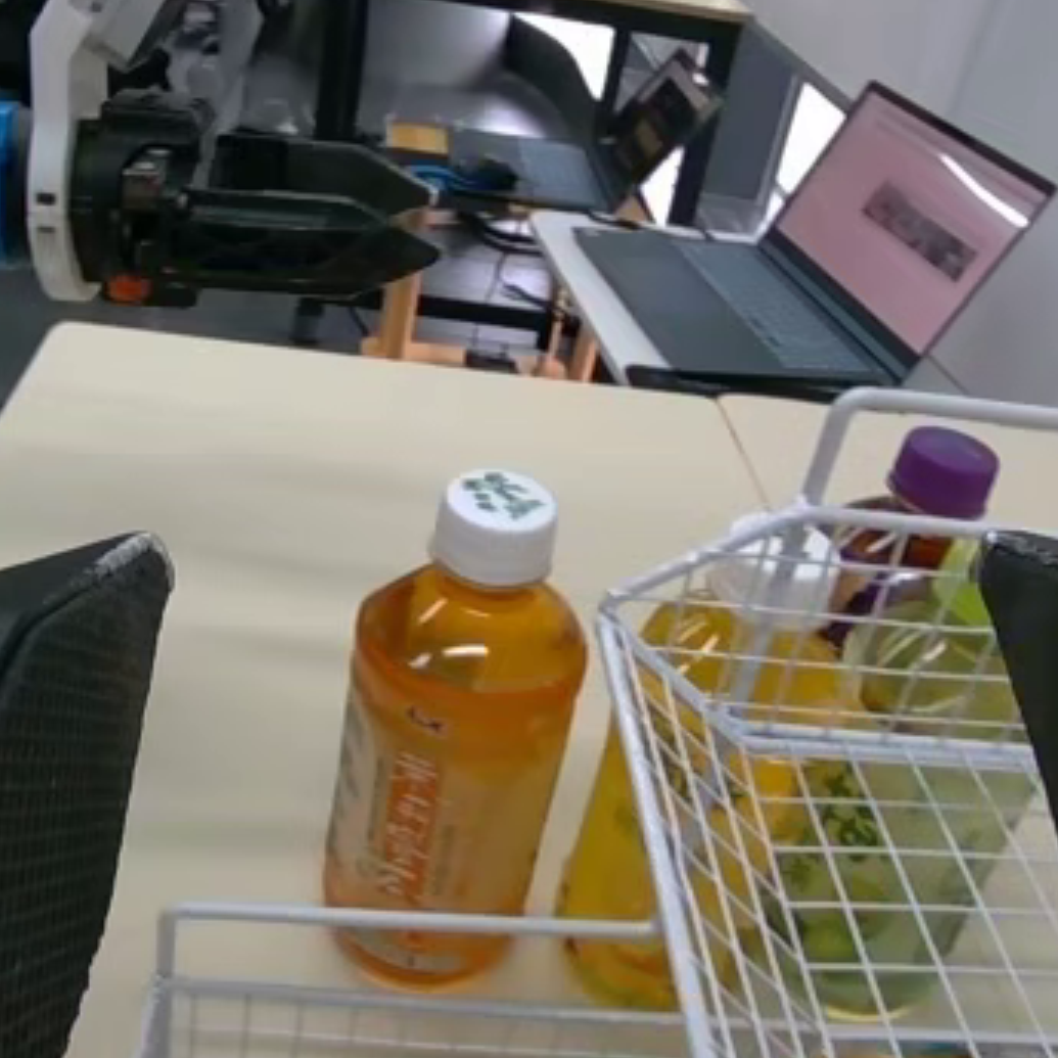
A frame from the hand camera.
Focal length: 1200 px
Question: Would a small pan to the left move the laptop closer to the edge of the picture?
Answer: yes

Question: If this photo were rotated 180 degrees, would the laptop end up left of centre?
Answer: yes

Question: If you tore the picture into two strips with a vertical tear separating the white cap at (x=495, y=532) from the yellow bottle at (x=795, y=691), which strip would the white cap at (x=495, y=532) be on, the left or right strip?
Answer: left

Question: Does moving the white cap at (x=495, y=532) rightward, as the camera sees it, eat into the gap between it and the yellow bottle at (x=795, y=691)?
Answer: yes

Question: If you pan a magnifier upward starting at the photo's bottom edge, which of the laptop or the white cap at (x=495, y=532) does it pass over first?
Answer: the white cap

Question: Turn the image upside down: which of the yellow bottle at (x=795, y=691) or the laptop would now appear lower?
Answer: the laptop

